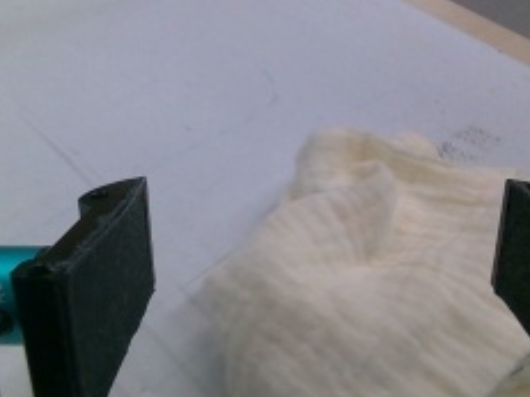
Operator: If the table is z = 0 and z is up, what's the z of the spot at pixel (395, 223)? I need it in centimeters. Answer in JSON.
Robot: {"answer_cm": 3.8}
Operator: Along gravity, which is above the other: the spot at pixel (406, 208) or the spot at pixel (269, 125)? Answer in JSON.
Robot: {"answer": "spot at pixel (406, 208)"}
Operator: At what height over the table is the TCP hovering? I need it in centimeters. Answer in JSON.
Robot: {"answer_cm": 8.4}
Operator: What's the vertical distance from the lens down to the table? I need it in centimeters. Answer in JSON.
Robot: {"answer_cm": 16.5}
